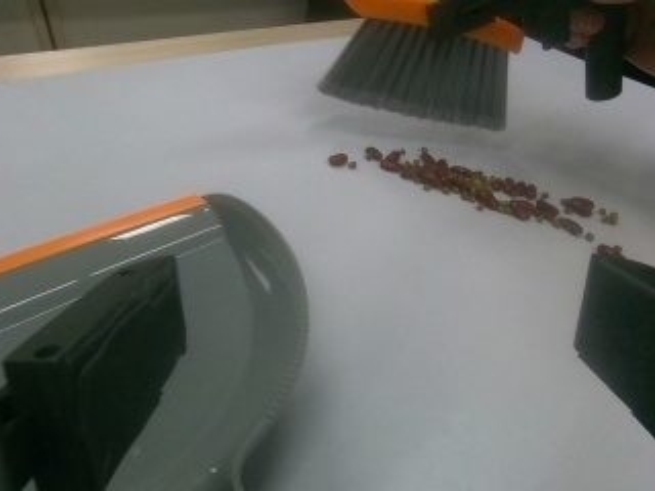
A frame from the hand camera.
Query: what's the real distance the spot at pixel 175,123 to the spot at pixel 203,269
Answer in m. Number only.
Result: 0.146
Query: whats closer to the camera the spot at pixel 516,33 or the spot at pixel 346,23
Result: spot at pixel 516,33
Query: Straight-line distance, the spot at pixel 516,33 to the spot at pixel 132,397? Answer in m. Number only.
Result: 0.312
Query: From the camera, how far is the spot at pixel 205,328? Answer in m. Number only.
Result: 0.187
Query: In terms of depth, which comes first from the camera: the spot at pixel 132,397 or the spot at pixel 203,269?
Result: spot at pixel 132,397
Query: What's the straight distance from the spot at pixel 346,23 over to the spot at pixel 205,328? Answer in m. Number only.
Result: 0.538
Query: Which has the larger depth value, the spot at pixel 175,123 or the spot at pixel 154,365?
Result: spot at pixel 175,123
